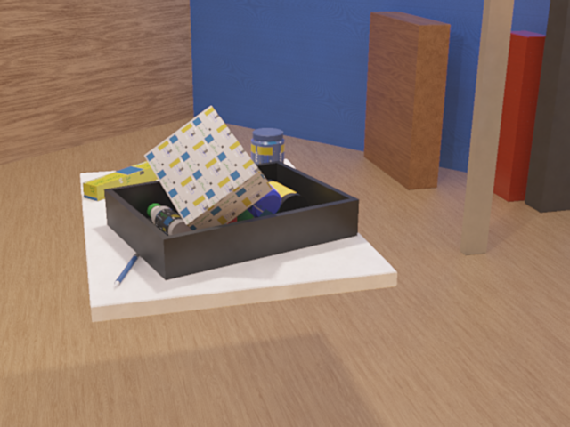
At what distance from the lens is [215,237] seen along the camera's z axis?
1303mm

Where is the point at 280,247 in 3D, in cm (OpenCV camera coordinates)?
(-0.9, 6.2, 138.1)

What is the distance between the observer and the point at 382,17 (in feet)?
12.838

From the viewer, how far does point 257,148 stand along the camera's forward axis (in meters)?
1.710

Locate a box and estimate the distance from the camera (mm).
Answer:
(207, 173), 1351 mm

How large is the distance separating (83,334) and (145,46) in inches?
108.78

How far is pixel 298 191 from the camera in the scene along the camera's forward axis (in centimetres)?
161.0

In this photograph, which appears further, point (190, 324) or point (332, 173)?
point (332, 173)

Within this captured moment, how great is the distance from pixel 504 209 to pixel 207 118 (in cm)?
243.6

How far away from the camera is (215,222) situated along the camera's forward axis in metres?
1.344

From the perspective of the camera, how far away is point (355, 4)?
4.220m

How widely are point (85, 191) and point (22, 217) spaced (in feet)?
6.211

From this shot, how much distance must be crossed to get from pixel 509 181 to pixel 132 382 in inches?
85.68

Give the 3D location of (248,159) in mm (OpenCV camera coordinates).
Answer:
(-65, -95, 1332)

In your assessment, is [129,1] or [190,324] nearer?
[190,324]

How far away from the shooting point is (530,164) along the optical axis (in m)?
3.544

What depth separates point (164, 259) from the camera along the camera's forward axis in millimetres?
1263

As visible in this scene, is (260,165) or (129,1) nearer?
(260,165)

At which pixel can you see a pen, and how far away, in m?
(126, 269), 1.293 m
